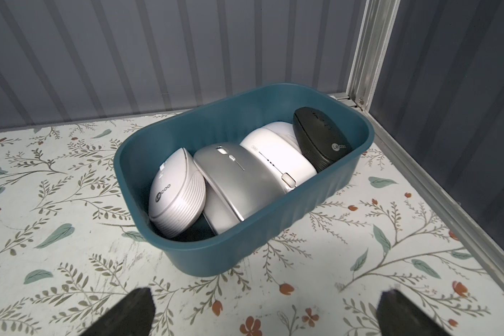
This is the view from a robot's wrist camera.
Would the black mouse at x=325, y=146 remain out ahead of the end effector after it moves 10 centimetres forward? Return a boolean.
True
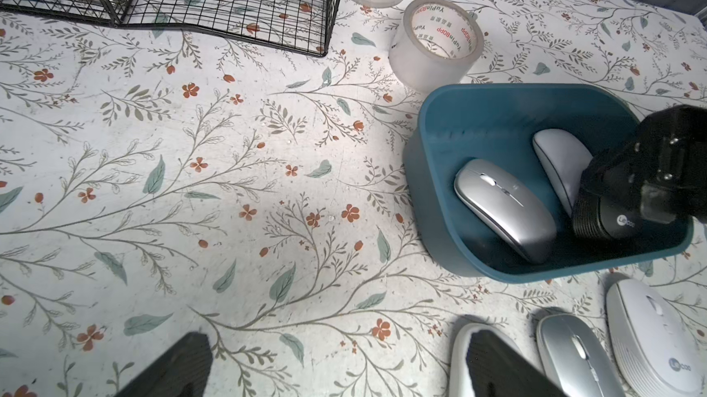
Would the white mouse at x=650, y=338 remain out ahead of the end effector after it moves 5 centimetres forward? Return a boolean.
True
